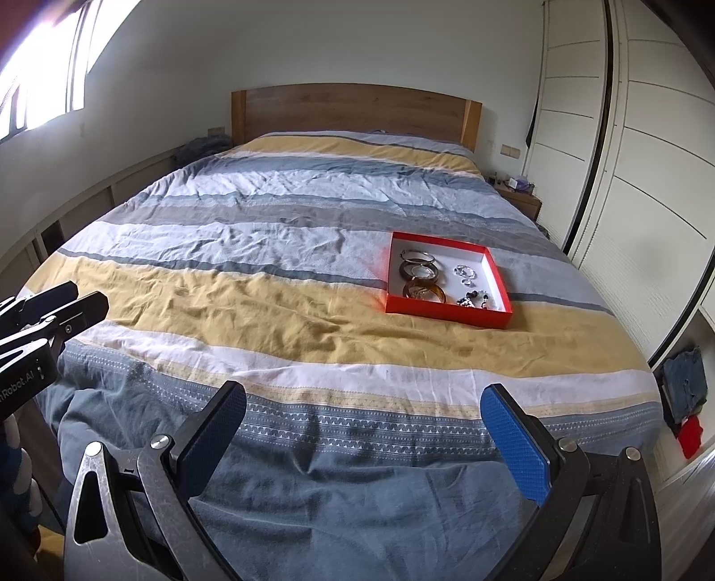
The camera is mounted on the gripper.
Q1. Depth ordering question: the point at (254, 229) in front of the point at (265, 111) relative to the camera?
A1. Yes.

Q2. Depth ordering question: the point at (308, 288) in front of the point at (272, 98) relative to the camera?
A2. Yes.

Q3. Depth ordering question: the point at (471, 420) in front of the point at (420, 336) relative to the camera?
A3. Yes.

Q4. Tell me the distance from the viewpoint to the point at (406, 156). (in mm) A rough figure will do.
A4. 1414

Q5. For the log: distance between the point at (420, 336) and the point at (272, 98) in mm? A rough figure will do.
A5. 2075

